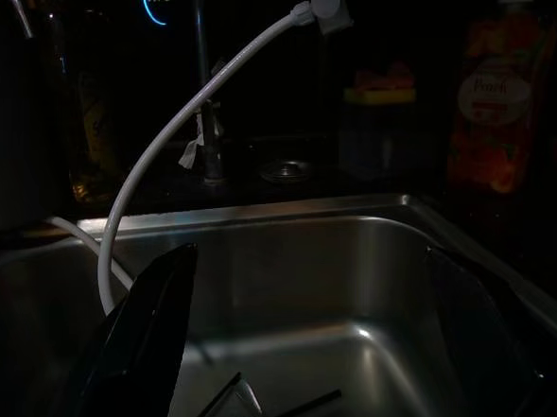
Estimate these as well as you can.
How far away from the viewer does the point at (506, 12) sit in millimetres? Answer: 407 mm.
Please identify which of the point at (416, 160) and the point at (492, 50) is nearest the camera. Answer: The point at (492, 50).
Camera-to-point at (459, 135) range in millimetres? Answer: 467 mm.
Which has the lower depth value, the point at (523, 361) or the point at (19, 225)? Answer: The point at (523, 361).
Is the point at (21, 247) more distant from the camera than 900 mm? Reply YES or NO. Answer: NO.
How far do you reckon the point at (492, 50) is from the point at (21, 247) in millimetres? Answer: 572 mm.
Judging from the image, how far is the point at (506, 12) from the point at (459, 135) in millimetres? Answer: 138 mm.
